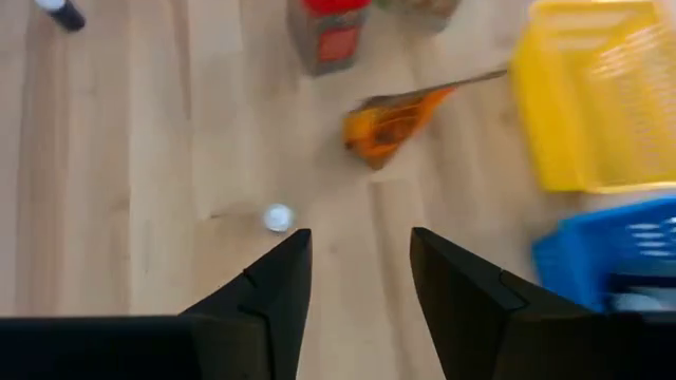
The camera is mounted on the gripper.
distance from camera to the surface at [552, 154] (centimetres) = 25.6
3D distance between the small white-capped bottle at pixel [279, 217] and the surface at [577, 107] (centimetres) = 27.5
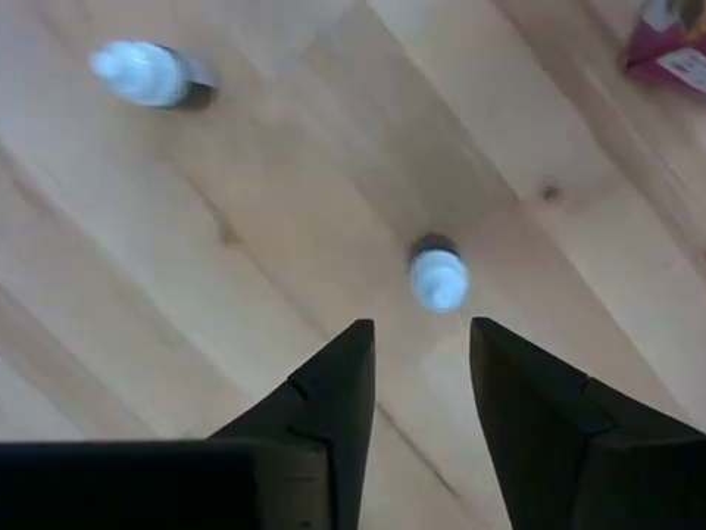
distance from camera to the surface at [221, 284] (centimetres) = 18.9
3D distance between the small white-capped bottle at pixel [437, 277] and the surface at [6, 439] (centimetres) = 20.8
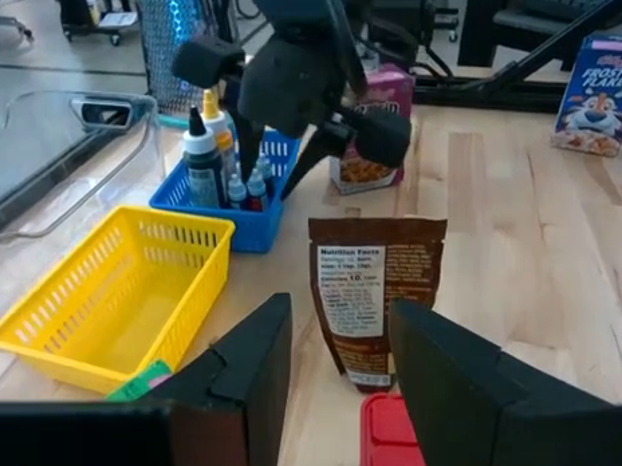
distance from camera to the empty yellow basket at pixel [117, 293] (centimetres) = 36.0
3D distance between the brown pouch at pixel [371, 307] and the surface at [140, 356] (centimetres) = 17.7
